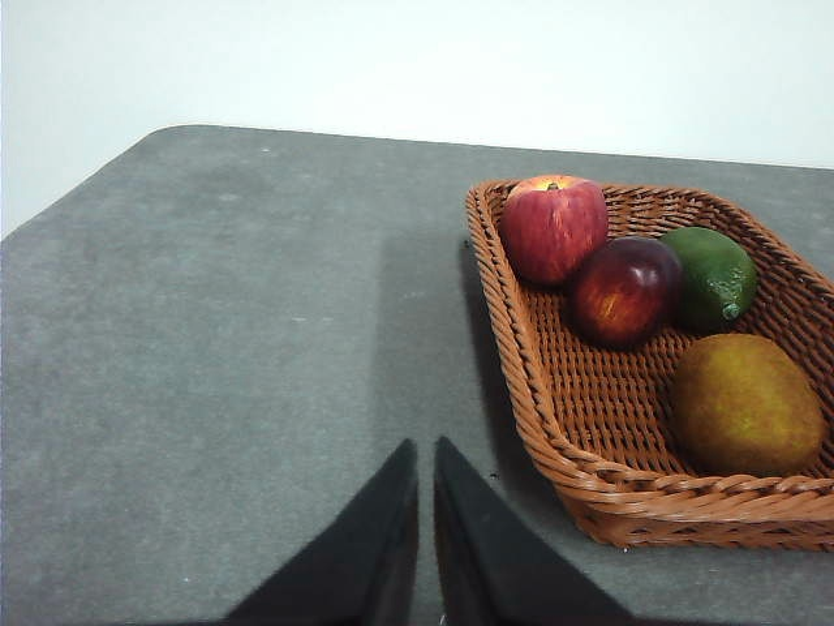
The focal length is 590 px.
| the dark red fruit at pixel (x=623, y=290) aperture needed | 68 mm |
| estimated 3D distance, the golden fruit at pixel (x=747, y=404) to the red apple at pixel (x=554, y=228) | 157 mm |
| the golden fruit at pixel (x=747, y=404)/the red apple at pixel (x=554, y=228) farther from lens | The red apple |
